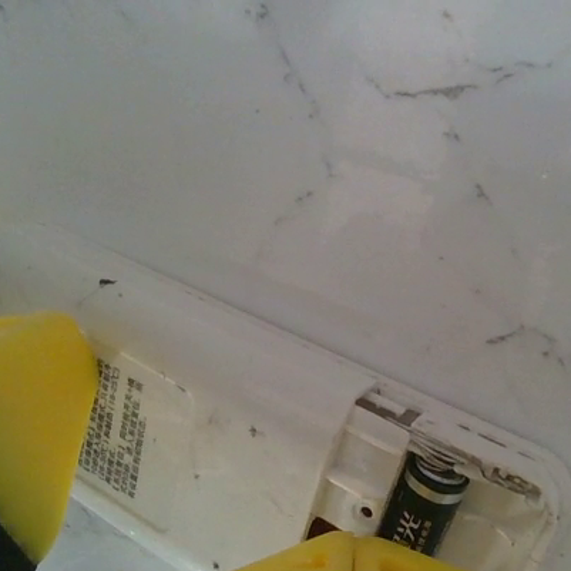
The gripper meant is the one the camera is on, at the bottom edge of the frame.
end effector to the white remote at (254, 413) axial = 1 cm
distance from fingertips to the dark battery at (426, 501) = 2 cm
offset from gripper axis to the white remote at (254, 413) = 2 cm to the left and 2 cm up
